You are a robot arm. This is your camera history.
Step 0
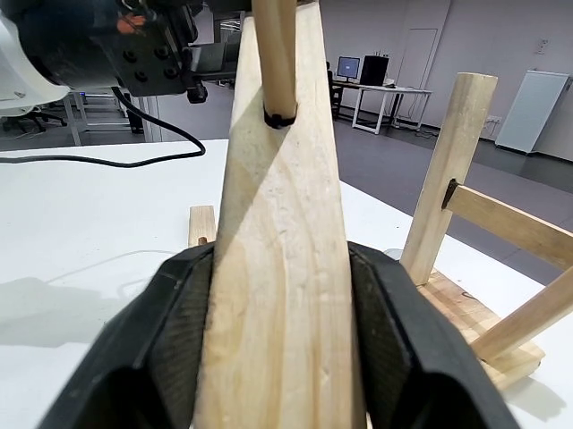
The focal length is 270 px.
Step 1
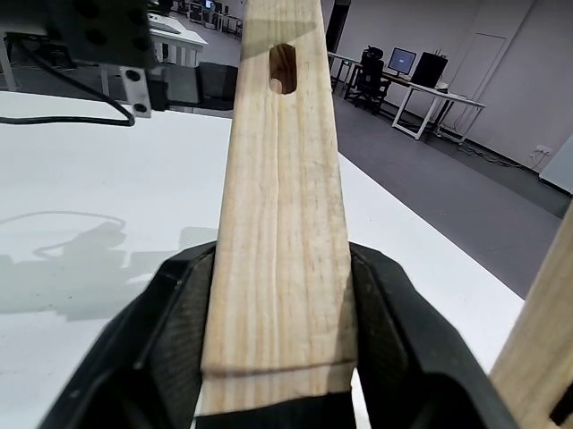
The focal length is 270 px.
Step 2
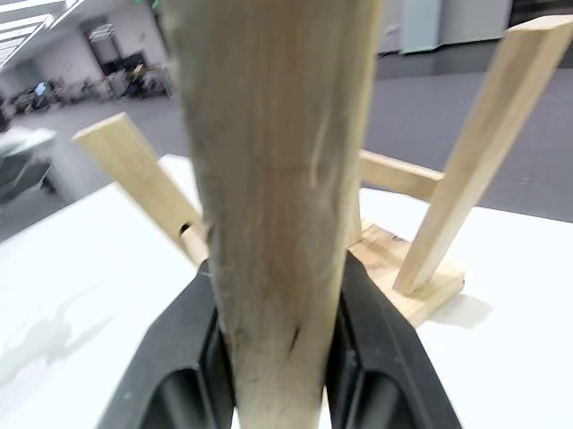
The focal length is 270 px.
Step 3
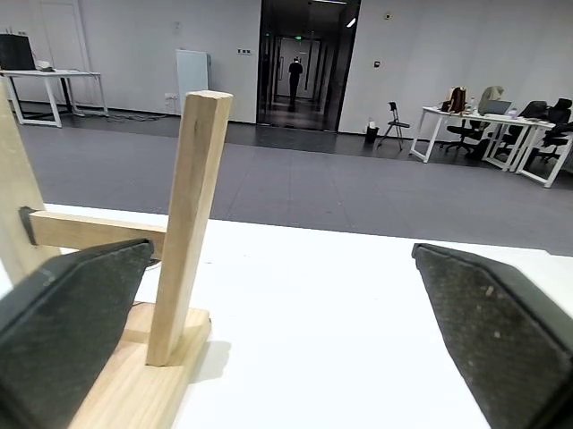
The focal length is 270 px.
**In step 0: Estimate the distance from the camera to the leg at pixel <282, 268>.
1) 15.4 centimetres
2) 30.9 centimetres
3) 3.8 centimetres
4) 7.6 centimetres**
4

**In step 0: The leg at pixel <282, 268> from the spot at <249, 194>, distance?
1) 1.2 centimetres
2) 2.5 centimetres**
2

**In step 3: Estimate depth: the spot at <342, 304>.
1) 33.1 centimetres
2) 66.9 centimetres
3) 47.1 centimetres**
1

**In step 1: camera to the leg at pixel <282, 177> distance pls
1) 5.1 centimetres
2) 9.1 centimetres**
2

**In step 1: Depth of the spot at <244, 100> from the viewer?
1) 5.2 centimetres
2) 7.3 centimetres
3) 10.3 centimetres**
3

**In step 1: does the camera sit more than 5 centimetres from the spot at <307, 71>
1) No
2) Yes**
2

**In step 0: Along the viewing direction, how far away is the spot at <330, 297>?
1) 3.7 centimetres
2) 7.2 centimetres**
2

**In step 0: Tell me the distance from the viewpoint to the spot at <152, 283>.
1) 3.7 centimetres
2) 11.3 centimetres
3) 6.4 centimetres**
3

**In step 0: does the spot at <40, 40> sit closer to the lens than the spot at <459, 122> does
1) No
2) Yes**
2

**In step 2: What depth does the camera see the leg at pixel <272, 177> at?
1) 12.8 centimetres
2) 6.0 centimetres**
2

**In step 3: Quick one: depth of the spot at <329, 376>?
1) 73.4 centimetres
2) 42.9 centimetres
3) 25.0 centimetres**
3

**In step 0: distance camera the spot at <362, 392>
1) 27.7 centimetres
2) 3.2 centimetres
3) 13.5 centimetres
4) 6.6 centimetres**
4

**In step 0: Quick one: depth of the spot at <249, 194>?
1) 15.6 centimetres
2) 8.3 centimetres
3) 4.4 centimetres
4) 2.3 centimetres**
2

